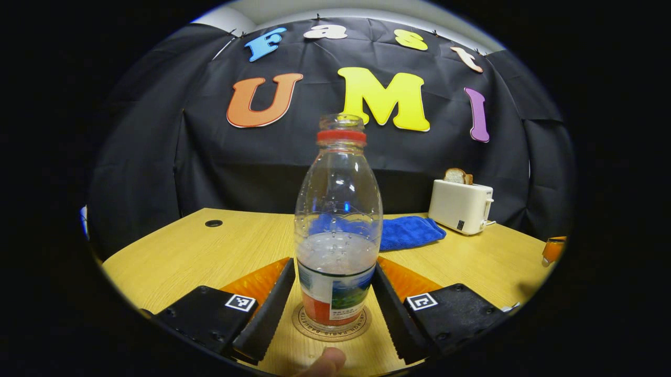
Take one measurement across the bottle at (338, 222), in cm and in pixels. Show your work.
True size ≈ 5.6 cm
Opposite edges: (295, 219), (381, 226)
Size in the image = sqrt((381 - 295)^2 + (226 - 219)^2) = 86 px
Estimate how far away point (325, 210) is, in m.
0.09
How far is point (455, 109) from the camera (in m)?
0.47
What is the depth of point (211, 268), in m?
0.18
